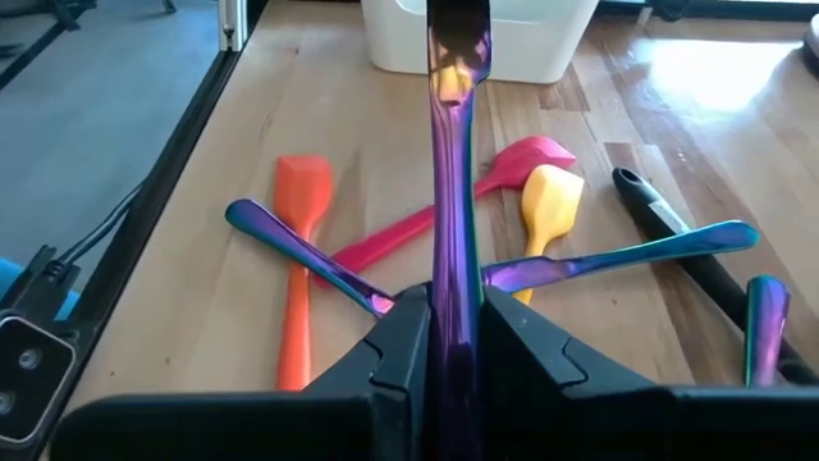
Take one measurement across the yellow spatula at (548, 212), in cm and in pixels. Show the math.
True span ≈ 3.6 cm
Endpoints: (521, 205), (574, 219)
Apparent span = √((574 − 521)² + (219 − 205)²) = 55 px
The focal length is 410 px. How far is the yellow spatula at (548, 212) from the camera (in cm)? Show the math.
Depth = focal length × true span / apparent span = 410 × 3.6 / 55 = 26.8 cm
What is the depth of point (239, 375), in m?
0.208
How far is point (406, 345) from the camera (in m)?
0.071
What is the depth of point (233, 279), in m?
0.242
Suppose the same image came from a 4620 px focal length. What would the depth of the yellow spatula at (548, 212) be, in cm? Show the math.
Depth = focal length × true span / apparent span = 4620 × 3.6 / 55 = 302.4 cm
